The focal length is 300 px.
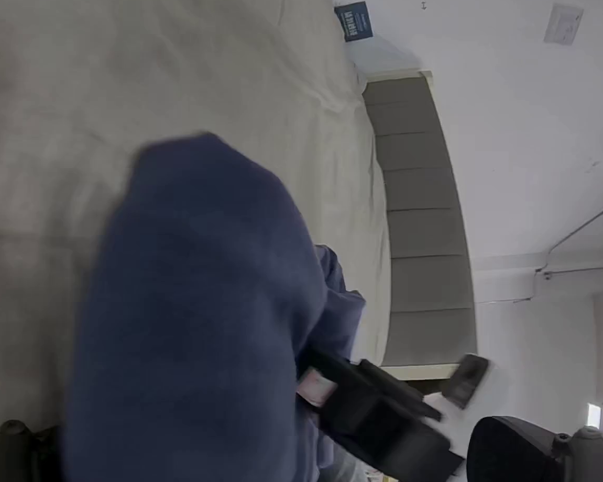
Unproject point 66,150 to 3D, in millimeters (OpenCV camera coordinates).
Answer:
(-66, -27, 65)

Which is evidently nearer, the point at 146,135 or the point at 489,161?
the point at 146,135

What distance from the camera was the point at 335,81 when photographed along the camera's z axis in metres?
0.484

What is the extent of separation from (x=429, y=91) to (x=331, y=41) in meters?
0.705

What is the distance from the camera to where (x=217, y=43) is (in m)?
0.141

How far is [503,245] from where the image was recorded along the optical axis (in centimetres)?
335.3

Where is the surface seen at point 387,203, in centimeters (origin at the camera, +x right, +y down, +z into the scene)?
(27.7, -12.5, 93.4)

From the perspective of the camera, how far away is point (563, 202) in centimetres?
211.3

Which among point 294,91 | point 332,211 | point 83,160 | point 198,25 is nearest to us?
point 83,160

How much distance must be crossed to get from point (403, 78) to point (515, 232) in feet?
9.151

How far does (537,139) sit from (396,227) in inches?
57.03

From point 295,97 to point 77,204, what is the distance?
0.803ft

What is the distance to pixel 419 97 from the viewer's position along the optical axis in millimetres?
1049

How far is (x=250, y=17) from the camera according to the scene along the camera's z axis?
177 mm

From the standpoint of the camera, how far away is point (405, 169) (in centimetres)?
95.7

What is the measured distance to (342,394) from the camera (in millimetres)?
144

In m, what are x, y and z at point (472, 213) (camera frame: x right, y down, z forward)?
(1.612, -0.293, 2.527)

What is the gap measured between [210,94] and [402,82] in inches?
47.69

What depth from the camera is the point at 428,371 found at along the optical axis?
29.39 inches

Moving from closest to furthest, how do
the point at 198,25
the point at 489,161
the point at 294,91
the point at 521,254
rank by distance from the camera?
the point at 198,25, the point at 294,91, the point at 489,161, the point at 521,254

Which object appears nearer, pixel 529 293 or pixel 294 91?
pixel 294 91

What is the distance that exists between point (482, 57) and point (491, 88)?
0.220 meters

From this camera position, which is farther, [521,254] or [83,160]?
[521,254]
